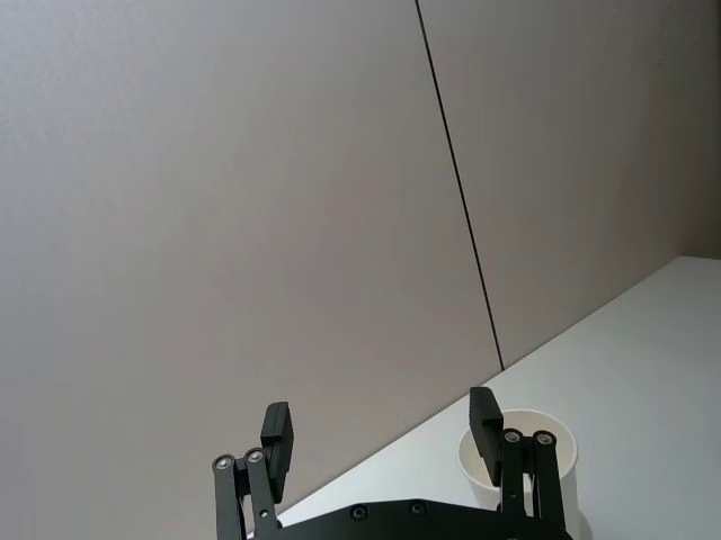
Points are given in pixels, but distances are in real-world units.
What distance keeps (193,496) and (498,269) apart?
0.440 m

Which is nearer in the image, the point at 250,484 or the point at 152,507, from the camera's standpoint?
the point at 250,484

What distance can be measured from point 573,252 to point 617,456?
0.299m

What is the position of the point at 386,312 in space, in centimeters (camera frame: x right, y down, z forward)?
(2.9, 5.7, 51.7)

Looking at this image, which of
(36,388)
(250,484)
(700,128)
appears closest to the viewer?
(250,484)

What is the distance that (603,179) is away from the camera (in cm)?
64.2

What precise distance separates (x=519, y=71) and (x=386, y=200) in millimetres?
244

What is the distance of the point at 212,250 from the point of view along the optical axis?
0.421m

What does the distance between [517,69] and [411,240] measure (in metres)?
0.254

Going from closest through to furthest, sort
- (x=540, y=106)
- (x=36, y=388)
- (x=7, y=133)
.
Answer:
(x=7, y=133)
(x=36, y=388)
(x=540, y=106)

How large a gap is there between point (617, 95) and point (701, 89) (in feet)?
0.656

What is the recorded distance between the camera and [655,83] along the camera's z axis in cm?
65.7

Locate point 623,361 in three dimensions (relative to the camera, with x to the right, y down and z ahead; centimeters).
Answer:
(32.8, 12.4, 55.3)

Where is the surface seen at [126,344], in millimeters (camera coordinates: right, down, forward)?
(-213, 74, 399)

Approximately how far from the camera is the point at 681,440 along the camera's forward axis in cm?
42.9

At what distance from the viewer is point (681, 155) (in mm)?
711

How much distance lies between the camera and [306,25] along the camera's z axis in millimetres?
430

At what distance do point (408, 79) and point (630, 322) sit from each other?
45.9cm

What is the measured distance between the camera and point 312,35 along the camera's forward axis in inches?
17.08

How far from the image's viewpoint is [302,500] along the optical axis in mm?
497

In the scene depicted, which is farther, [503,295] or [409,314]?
[503,295]

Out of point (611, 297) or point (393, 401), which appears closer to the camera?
point (393, 401)

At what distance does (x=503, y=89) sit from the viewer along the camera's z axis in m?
0.541
